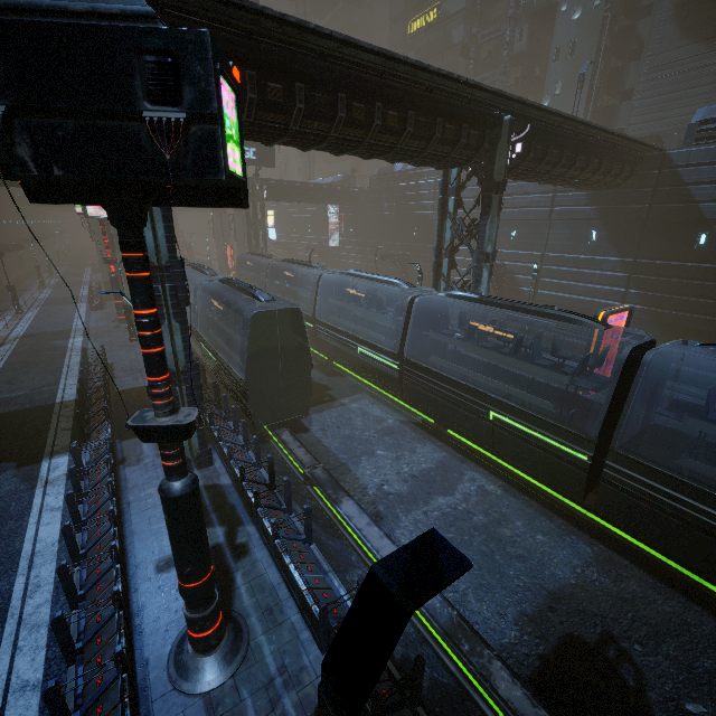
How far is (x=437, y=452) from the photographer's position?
14.8 m

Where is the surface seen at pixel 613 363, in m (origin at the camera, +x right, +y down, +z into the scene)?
(10.65, 0.21, 14.91)

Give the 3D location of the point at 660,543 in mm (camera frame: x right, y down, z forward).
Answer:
(7760, 4748, 9180)

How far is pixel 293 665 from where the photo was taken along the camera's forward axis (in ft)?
21.7

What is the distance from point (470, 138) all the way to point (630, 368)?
1002 centimetres

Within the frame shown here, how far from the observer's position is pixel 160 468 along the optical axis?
11844 millimetres

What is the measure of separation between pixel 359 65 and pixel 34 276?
61767mm

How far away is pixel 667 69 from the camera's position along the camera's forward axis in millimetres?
27875

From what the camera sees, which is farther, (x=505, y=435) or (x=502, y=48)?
(x=502, y=48)

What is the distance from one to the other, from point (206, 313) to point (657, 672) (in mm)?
20712

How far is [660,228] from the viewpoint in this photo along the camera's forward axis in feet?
70.6

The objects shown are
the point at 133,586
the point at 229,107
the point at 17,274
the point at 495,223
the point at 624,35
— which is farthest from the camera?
the point at 17,274

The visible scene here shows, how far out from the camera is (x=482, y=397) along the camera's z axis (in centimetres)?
1279

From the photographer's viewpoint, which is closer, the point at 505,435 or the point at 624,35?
the point at 505,435

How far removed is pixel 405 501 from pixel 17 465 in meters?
12.9

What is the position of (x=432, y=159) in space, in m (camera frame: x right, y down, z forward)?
(2.97, -7.93, 14.30)

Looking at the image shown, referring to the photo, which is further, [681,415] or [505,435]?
[505,435]

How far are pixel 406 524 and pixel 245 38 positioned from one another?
14.3 metres

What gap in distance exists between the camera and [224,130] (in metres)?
3.62

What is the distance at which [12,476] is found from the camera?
448 inches

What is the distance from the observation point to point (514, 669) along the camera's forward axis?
755 cm

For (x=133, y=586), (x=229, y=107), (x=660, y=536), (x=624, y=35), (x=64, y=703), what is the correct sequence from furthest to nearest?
(x=624, y=35), (x=660, y=536), (x=133, y=586), (x=64, y=703), (x=229, y=107)

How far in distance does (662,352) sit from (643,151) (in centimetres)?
1967
